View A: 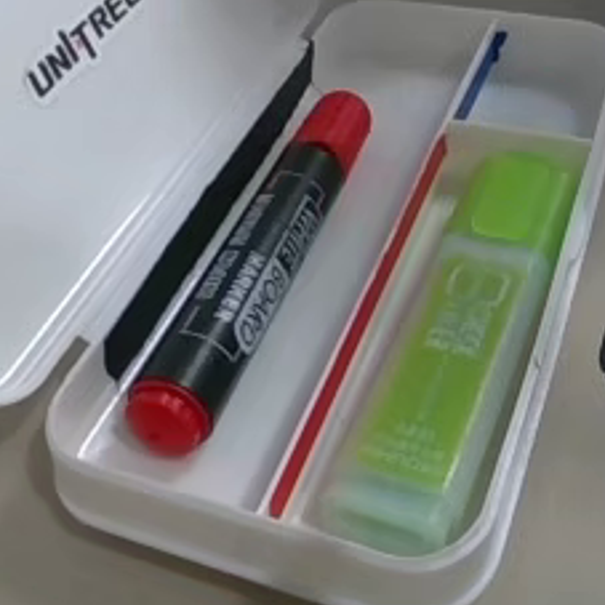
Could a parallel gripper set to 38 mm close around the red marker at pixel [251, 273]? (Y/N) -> Y.
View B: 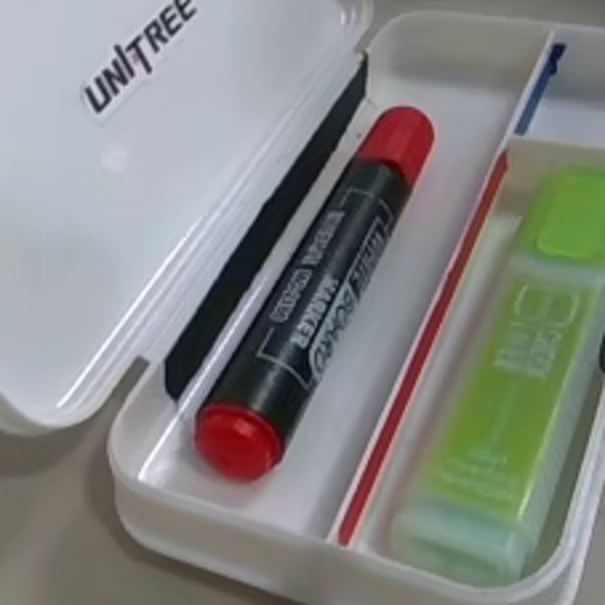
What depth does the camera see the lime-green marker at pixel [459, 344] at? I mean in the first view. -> 208 mm.
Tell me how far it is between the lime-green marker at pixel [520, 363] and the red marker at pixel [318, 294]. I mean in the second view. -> 45 mm.
